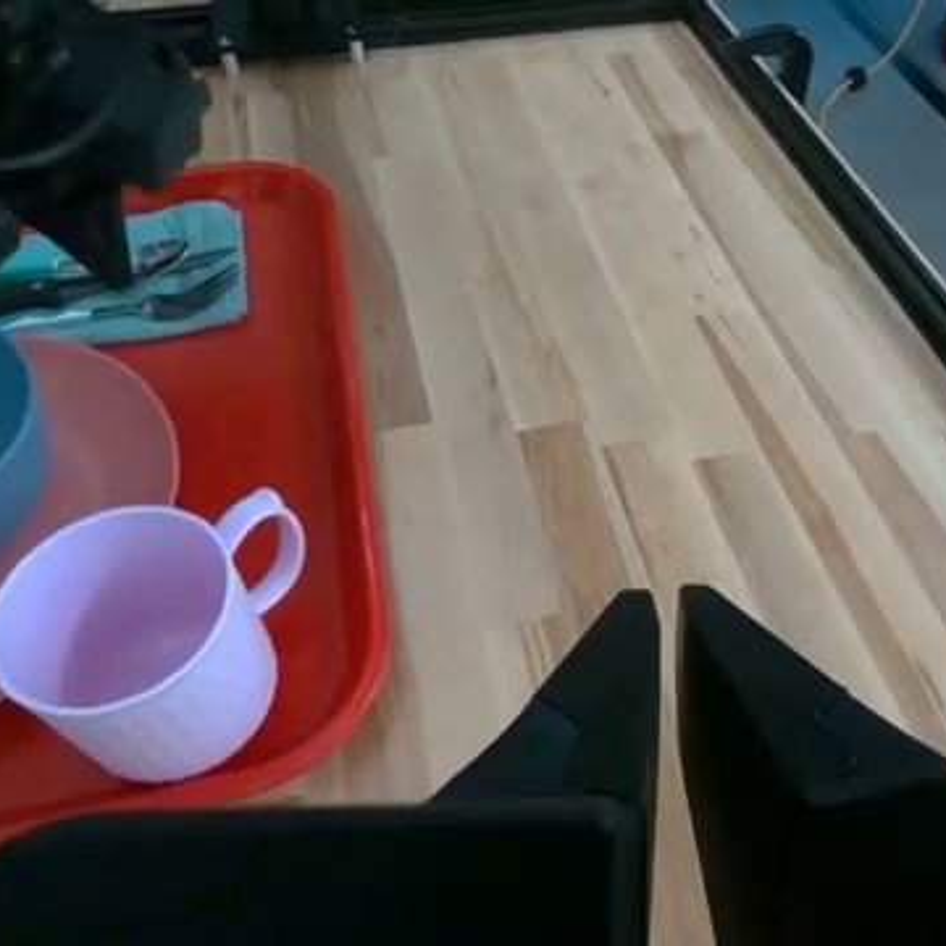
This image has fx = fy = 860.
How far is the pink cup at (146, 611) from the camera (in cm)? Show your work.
Physical size ≈ 10.5 cm
Edge pixels: (133, 509), (168, 778)
Size in pixels = √((168 - 133)² + (778 - 509)²) = 271 px
Distance from the camera = focal length · physical size / size in pixels = 860 · 10.5 / 271 = 33.3 cm
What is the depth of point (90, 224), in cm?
41.9
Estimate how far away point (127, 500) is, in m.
0.429
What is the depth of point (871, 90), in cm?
251.2
